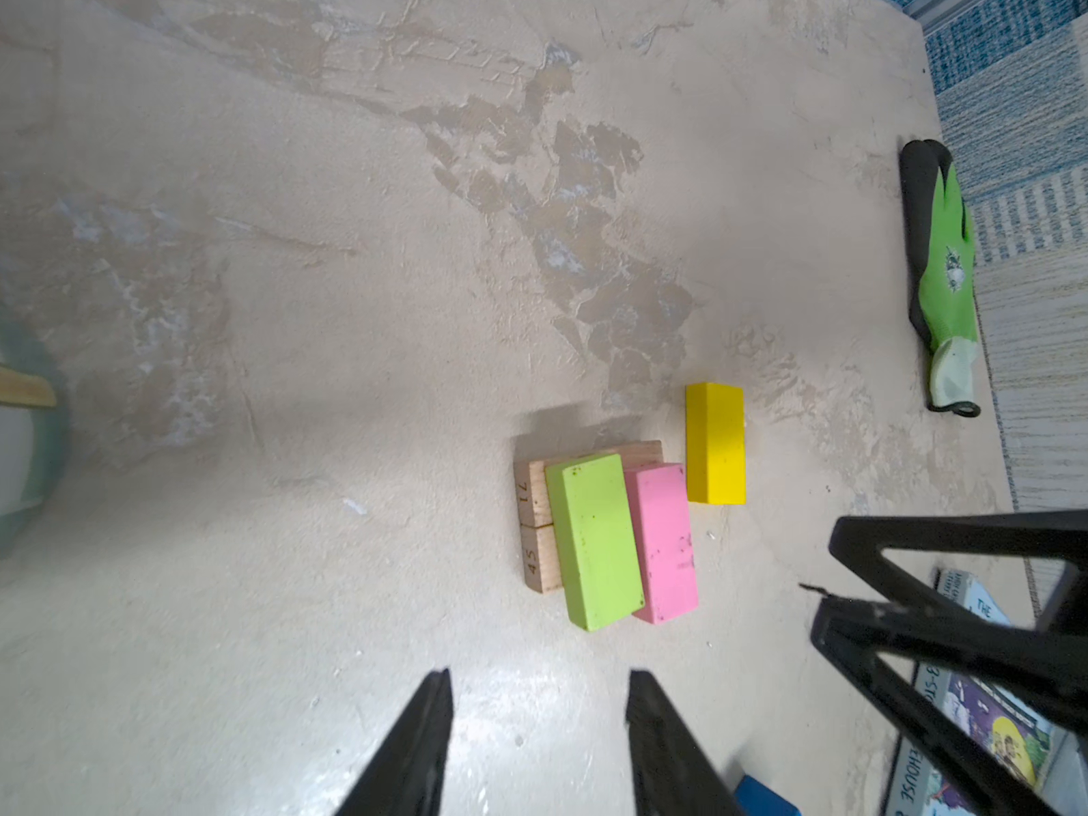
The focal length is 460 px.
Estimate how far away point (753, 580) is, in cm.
27.1
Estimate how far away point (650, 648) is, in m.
0.23
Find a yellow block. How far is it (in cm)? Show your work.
Pixel: (714, 401)
Endpoints: (686, 444), (744, 443)
Size in pixels = √((744 - 686)² + (444 - 443)²) = 58 px
True size ≈ 3.3 cm
Depth = focal length × true size / size in pixels = 460 × 3.3 / 58 = 26.2 cm
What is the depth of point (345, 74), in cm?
18.2
